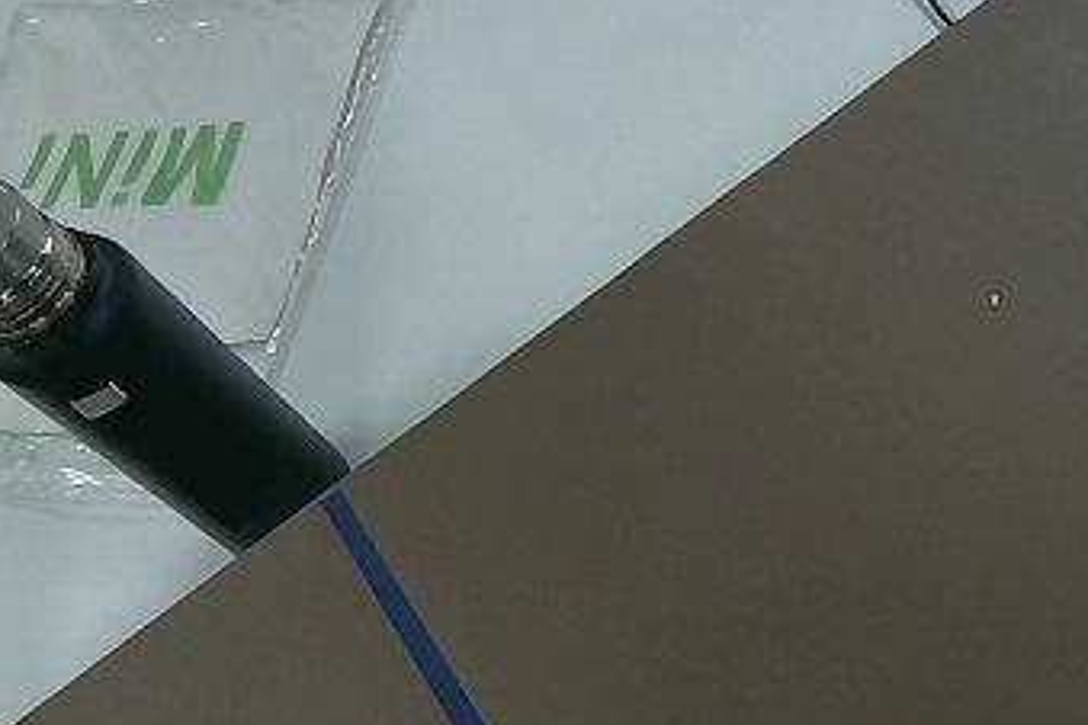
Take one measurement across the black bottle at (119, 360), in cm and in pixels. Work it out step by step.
Real span ~ 6.6 cm
Edge pixels: (61, 422), (175, 301)
Span in pixels = sqrt((175 - 61)**2 + (422 - 301)**2) = 166 px
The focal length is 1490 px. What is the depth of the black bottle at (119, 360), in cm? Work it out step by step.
Depth = focal length * real span / span in pixels = 1490 * 6.6 / 166 = 59.2 cm
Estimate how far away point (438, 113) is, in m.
0.849
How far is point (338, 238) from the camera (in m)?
0.824
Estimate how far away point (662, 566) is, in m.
0.550
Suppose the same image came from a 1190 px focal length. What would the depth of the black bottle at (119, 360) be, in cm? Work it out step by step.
Depth = focal length * real span / span in pixels = 1190 * 6.6 / 166 = 47.3 cm
